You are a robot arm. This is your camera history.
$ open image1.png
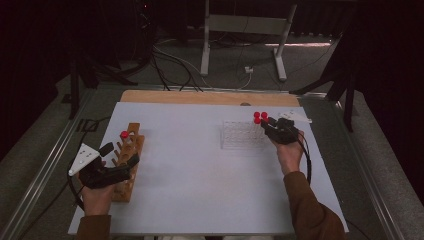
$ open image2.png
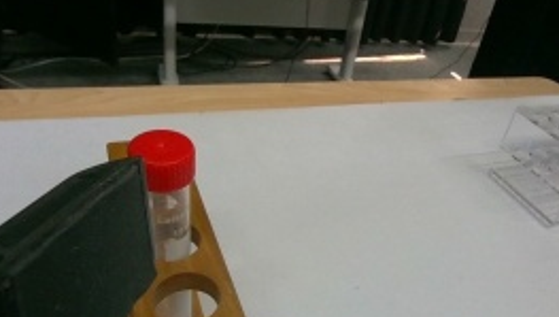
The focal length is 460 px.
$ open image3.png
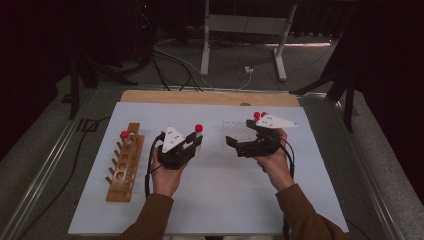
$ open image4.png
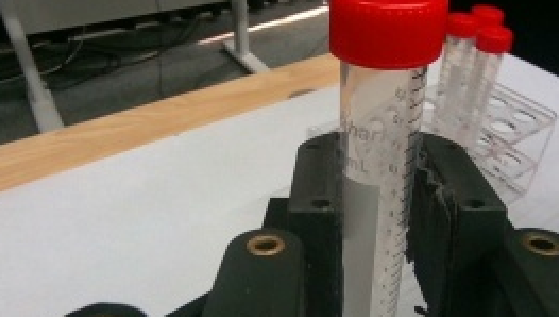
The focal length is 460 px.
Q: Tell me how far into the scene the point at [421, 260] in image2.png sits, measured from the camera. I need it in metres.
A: The camera is 0.31 metres from the point at [421, 260] in image2.png.
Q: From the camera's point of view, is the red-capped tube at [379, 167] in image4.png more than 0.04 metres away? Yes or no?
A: Yes
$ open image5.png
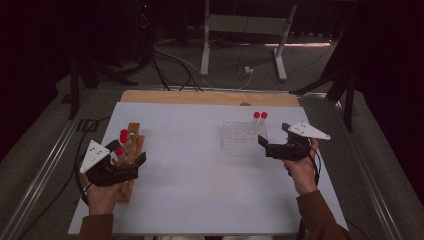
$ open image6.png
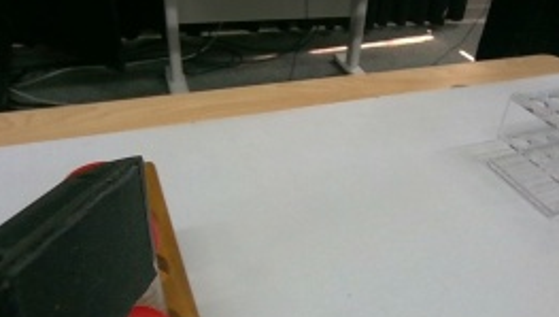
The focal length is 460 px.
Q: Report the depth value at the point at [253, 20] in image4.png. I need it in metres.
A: Maybe 2.29 metres.
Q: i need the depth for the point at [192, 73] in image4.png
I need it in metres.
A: About 1.85 metres.
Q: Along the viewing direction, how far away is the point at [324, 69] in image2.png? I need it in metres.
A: Somewhere near 2.16 metres.
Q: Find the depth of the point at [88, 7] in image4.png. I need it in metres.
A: Its depth is about 1.62 metres.
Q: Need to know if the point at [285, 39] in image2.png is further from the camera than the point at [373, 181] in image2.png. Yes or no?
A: Yes
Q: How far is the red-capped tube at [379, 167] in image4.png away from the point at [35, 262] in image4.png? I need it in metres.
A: Roughly 0.28 metres in a straight line.
